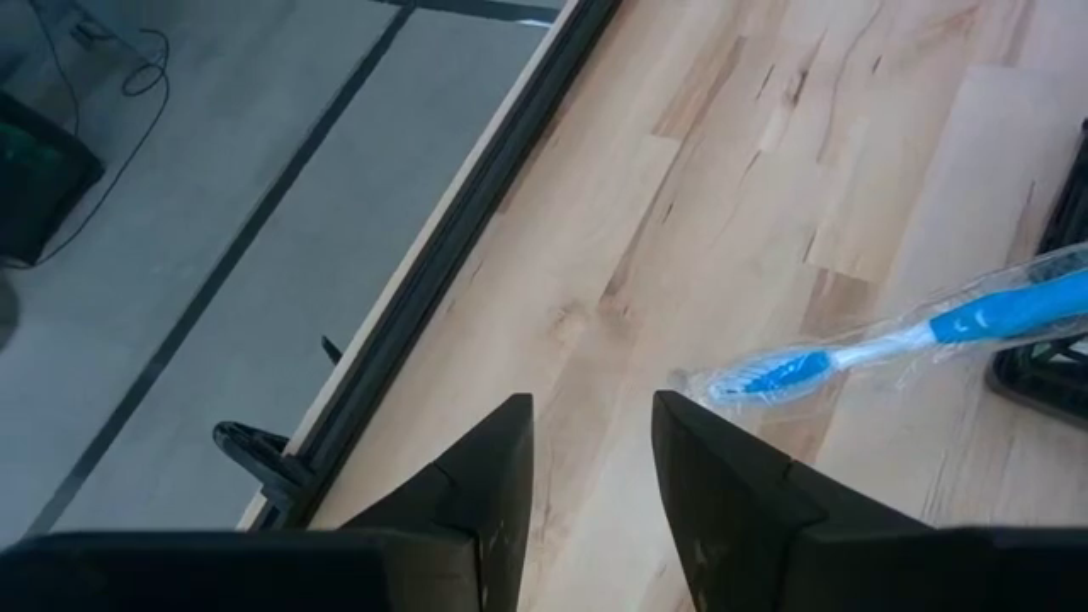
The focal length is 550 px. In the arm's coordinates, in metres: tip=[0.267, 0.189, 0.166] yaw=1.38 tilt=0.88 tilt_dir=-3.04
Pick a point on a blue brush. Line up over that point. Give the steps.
Blue brush: pixel (779, 374)
Spot straight below the gripper: (695, 516)
Gap right in the picture ≈ 0.037 m
Gap up in the picture ≈ 0.014 m
Picture right, in the arm's axes = (cos(yaw), sin(yaw)) = (cos(1.38), sin(1.38)) = (0.190, 0.982)
Picture up, in the arm's axes = (-sin(yaw), cos(yaw)) = (-0.982, 0.190)
Move = gap right * picture right + gap up * picture up = 0.037 * (0.190, 0.982) + 0.014 * (-0.982, 0.190) = (-0.007, 0.039) m
Target = tip + move = (0.267, 0.189) + (-0.007, 0.039) = (0.260, 0.228) m
Length of the move = sqrt((-0.007)^2 + 0.039^2) = 0.040 m
Lined up already (within 0.02 m)? 0.040 >= 0.02, so no
